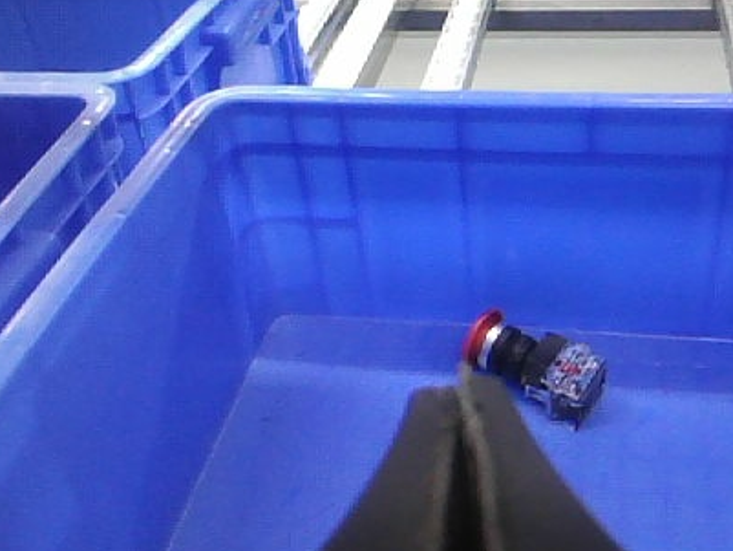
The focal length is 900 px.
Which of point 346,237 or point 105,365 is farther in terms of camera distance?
point 346,237

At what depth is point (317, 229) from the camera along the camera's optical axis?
1.764ft

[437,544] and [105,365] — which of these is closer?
[437,544]

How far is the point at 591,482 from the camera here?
465mm

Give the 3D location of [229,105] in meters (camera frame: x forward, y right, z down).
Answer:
(0.491, -0.074, -0.092)

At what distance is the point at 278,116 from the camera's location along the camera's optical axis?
49.2 centimetres

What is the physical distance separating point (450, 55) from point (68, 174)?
1.697 ft

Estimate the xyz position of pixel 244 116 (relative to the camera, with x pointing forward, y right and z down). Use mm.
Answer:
(496, -67, -87)

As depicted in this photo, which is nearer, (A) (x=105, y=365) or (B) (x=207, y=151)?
(A) (x=105, y=365)

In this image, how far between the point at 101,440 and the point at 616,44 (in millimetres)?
819

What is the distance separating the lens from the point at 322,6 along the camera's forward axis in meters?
1.014

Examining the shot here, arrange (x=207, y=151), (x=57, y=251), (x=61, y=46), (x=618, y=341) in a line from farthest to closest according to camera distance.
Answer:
(x=61, y=46) → (x=618, y=341) → (x=207, y=151) → (x=57, y=251)

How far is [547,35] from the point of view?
107.2 cm

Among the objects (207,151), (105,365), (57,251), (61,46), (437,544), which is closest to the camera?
(437,544)

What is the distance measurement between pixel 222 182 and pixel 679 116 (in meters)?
0.247

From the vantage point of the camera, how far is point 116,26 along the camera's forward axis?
2.800 feet

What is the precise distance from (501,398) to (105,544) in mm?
344

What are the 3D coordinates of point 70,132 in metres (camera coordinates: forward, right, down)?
(0.478, -0.152, -0.074)

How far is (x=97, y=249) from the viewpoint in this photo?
15.69 inches

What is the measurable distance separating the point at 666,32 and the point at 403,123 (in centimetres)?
69.2

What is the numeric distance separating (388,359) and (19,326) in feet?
0.778

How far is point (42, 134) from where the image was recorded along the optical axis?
536 mm

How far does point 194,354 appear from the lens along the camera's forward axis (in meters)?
0.486
